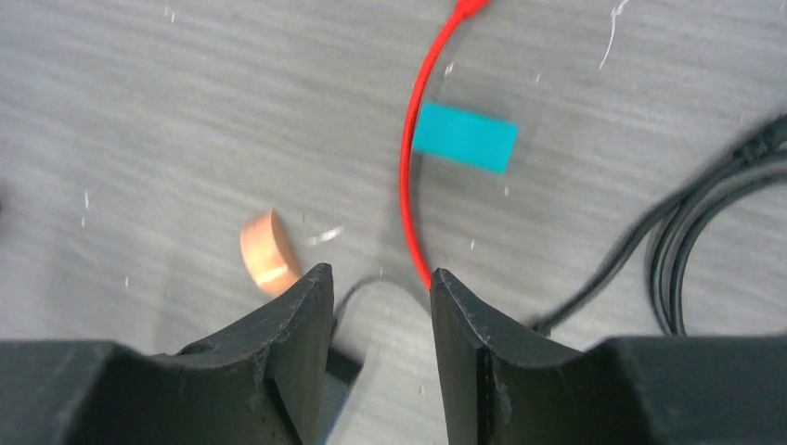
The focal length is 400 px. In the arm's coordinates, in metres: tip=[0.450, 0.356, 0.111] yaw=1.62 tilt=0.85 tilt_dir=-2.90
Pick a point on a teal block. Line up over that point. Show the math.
Teal block: at (460, 134)
Going straight down, the gripper lands at: (414, 251)
Gap right in the picture ≈ 0.027 m
Gap up in the picture ≈ 0.062 m
Picture right, in the arm's axes = (cos(yaw), sin(yaw)) = (cos(1.62), sin(1.62)) = (-0.049, 0.999)
Picture up, in the arm's axes = (-sin(yaw), cos(yaw)) = (-0.999, -0.049)
Move = gap right * picture right + gap up * picture up = 0.027 * (-0.049, 0.999) + 0.062 * (-0.999, -0.049) = (-0.063, 0.024) m
New position = tip + move = (0.450, 0.356) + (-0.063, 0.024) = (0.387, 0.380) m
Distance to move = sqrt((-0.063)^2 + 0.024^2) = 0.067 m
Lined up before moving (within 0.02 m)? 0.067 >= 0.02, so no
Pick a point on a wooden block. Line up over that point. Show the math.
Wooden block: at (266, 250)
Going straight down, the gripper lands at: (414, 251)
Gap right in the picture ≈ -0.089 m
Gap up in the picture ≈ -0.001 m
Picture right, in the arm's axes = (cos(yaw), sin(yaw)) = (cos(1.62), sin(1.62)) = (-0.049, 0.999)
Picture up, in the arm's axes = (-sin(yaw), cos(yaw)) = (-0.999, -0.049)
Move = gap right * picture right + gap up * picture up = -0.089 * (-0.049, 0.999) + (-0.001) * (-0.999, -0.049) = (0.005, -0.089) m
New position = tip + move = (0.450, 0.356) + (0.005, -0.089) = (0.455, 0.267) m
Distance to move = sqrt(0.005^2 + (-0.089)^2) = 0.089 m
Lined up before moving (within 0.02 m)? 0.089 >= 0.02, so no
